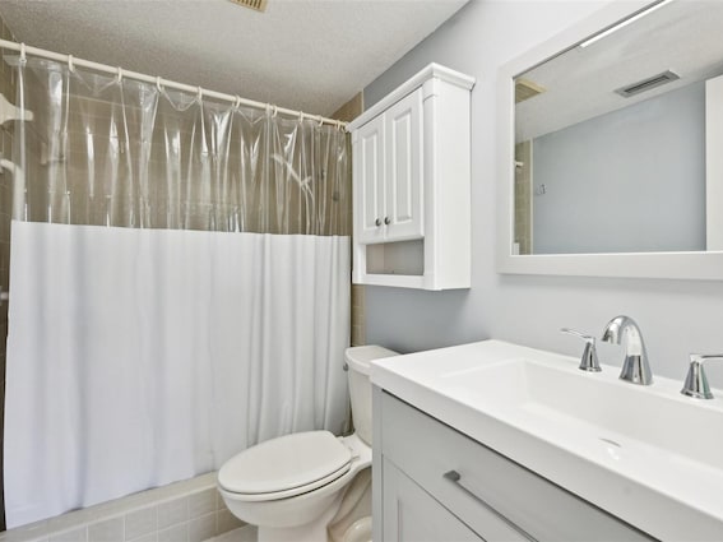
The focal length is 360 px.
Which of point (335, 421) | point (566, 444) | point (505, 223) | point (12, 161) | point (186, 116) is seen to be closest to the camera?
point (566, 444)

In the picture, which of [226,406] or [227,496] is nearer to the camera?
[227,496]

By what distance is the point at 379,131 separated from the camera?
4.87ft

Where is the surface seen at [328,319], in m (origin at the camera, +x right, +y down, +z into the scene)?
(-0.18, 0.26, 1.93)

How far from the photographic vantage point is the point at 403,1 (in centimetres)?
132

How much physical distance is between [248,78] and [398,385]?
5.79 ft

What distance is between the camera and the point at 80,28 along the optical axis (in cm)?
150

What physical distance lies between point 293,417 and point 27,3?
200cm

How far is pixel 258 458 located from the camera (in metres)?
1.37

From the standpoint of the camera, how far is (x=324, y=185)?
1923 millimetres

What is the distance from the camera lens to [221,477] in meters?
1.26

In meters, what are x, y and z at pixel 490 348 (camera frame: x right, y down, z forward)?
(0.40, 0.24, 1.08)

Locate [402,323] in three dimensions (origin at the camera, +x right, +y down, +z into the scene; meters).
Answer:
(0.20, 0.25, 1.67)

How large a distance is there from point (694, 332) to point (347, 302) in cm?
146

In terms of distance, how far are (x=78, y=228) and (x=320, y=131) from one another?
1159 millimetres

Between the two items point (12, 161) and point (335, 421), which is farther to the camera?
point (335, 421)

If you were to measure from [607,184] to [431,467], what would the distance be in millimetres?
830

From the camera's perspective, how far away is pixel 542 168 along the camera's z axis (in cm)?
106

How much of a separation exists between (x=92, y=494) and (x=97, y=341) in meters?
0.61

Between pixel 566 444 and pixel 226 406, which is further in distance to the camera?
pixel 226 406

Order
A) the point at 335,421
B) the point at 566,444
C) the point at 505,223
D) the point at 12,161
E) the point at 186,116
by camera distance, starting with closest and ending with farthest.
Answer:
1. the point at 566,444
2. the point at 505,223
3. the point at 12,161
4. the point at 186,116
5. the point at 335,421

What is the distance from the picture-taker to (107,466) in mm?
1475

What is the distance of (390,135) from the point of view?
1414 mm
